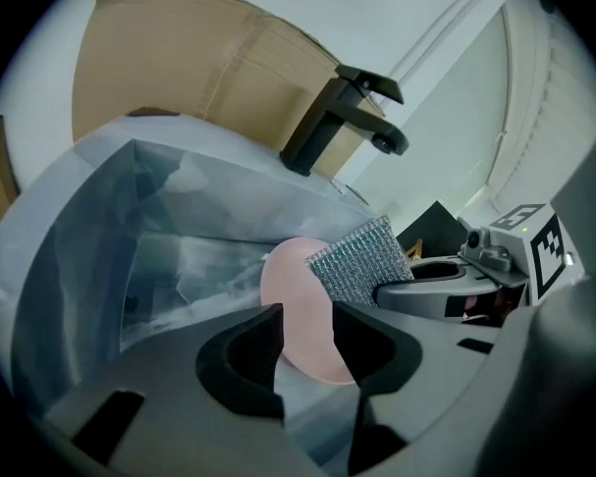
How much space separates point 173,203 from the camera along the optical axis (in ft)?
0.476

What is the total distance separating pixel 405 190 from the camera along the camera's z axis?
993 millimetres

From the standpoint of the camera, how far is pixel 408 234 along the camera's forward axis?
3.451ft

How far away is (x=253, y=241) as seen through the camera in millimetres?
254

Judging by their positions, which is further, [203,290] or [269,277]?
[269,277]

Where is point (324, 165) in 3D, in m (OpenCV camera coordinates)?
(0.063, -0.176, 0.328)

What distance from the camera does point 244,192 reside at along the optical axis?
0.171 metres

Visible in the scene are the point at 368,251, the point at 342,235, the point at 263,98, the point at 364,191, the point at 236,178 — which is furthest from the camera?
the point at 364,191

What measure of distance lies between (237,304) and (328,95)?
0.970ft

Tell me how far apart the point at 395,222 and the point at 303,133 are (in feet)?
5.146

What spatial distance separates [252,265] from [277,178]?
0.450 ft

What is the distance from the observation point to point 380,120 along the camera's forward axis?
0.098m

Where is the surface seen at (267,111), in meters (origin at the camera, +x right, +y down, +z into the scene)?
(-0.054, -0.216, 0.203)

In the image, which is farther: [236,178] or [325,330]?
[325,330]

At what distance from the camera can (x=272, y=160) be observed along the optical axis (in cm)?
19.9

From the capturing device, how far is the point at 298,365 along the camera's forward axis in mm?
156

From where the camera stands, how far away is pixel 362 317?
6.4 centimetres

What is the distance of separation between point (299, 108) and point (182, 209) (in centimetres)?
25.2

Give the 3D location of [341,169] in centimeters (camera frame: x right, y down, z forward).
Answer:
(11.2, -18.2, 35.5)

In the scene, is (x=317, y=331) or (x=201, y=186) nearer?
(x=201, y=186)

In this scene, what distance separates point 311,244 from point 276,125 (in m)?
0.238

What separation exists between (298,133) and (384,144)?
0.416 ft

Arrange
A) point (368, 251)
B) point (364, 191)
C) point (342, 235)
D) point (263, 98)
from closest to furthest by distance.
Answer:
point (368, 251) < point (263, 98) < point (342, 235) < point (364, 191)
